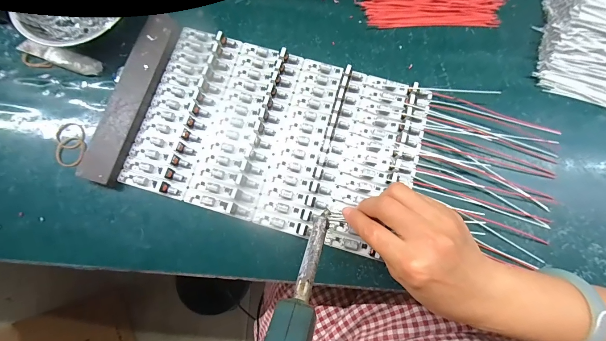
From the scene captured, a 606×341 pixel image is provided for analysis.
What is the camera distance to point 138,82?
30.4 cm

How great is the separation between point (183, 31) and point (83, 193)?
0.211m

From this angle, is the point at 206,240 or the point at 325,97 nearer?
the point at 206,240

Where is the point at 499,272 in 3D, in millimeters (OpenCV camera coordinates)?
(155, 80, 222)

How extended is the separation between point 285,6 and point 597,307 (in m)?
0.405

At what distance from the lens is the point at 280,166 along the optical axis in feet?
0.976

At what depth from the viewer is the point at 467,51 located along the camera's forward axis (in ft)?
1.083

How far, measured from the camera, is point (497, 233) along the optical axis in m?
0.283

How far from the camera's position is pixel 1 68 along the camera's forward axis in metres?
0.321

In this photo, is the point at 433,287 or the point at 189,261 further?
the point at 189,261

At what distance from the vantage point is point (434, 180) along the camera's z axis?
295mm

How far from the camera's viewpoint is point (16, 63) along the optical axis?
32.4 cm

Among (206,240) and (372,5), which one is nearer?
(206,240)

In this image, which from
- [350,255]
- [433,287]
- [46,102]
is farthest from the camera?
[46,102]

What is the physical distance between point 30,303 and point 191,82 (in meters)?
1.029

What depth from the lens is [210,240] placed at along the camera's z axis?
28.5 cm

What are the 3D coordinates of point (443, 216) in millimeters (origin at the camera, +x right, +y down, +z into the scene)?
(108, 35, 216)

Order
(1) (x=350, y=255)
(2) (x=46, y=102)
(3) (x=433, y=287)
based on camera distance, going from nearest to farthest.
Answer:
(3) (x=433, y=287) → (1) (x=350, y=255) → (2) (x=46, y=102)

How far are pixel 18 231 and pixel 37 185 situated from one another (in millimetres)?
48

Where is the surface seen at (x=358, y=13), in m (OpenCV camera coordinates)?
(0.067, -0.188, 0.337)

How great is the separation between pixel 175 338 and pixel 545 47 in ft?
3.735

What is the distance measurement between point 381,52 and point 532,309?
0.924 ft

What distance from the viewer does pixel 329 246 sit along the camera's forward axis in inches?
11.04
